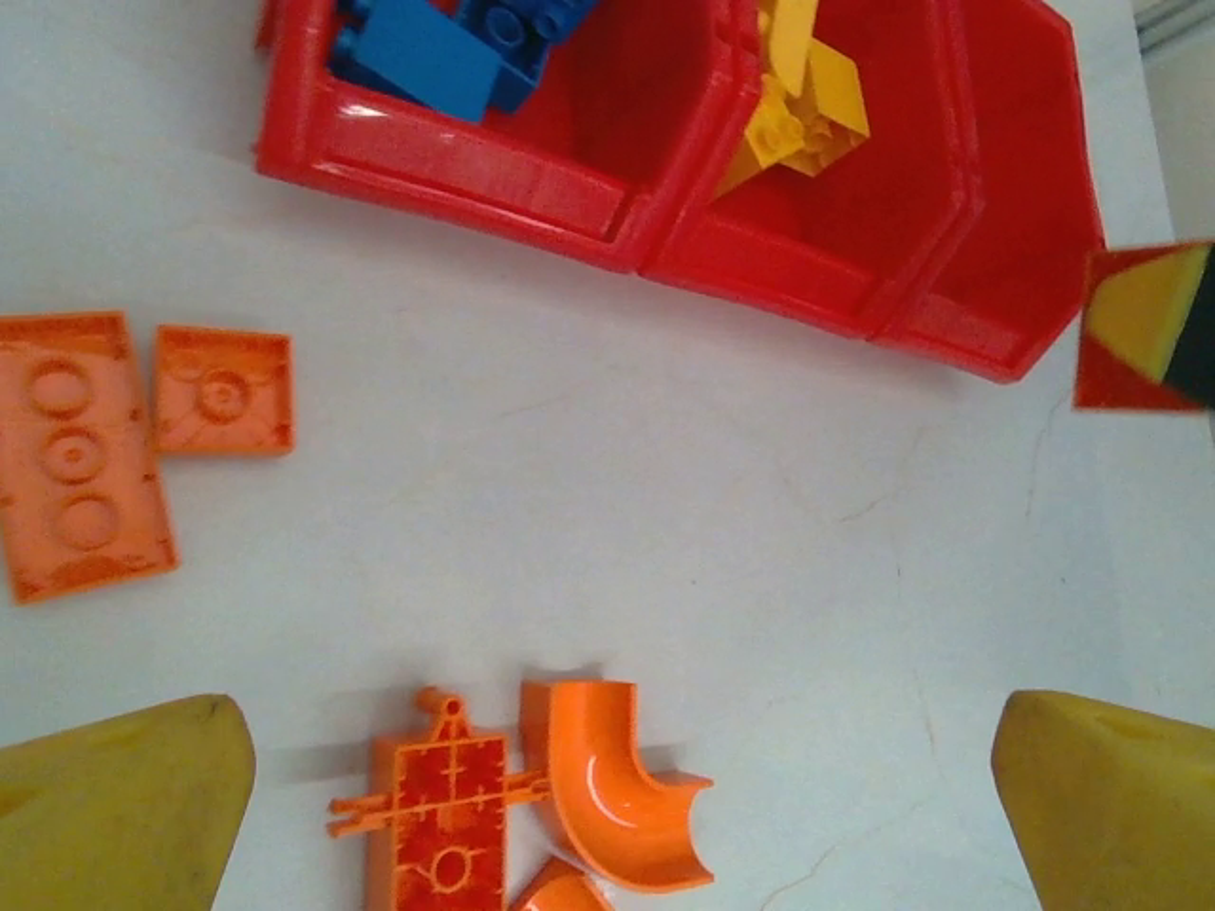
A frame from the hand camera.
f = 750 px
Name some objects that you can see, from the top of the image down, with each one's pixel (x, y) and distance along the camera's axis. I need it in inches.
1. blue toy brick: [401, 48]; 8.2 in
2. blue toy brick: [524, 55]; 9.8 in
3. red plastic bin: [841, 249]; 12.7 in
4. red plastic bin: [1018, 279]; 14.8 in
5. orange square toy brick: [217, 391]; 7.5 in
6. orange square toy brick: [82, 501]; 6.8 in
7. orange curved toy piece: [629, 824]; 9.2 in

